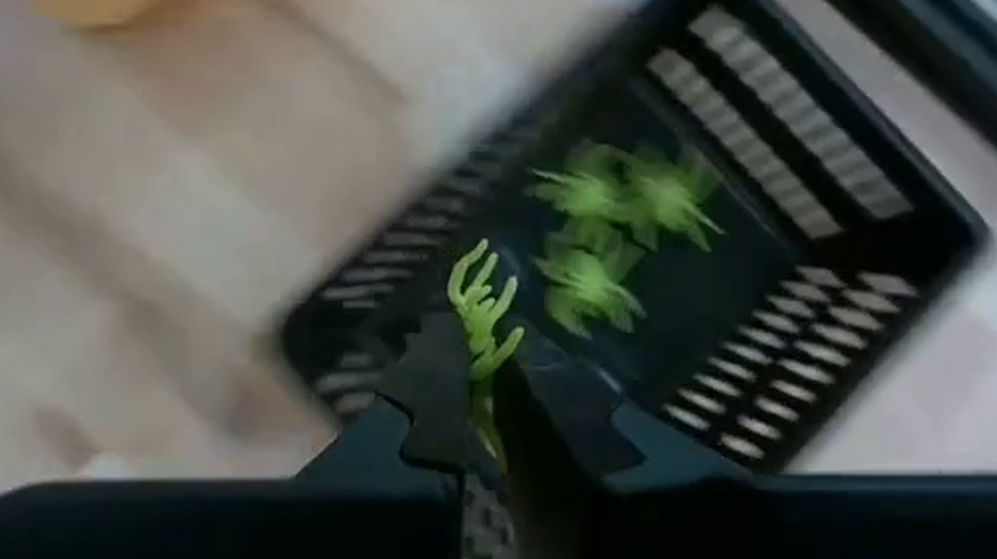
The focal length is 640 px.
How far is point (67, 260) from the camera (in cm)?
19.7
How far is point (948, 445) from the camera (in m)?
0.212
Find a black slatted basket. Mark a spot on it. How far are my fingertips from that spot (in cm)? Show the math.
Where the fingertips would meet: pixel (496, 347), depth ≈ 10.9 cm
Black slatted basket: pixel (781, 308), depth ≈ 19.9 cm
Ahead = object depth − fingertip depth = 19.9 − 10.9 = 9.0 cm
Right of the fingertips ≈ 9.8 cm
Down from the fingertips ≈ 0.3 cm
Distance = √(ahead² + right² + down²) = √(9.0² + 9.8² + 0.3²) = 13.3 cm
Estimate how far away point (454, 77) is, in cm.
21.2
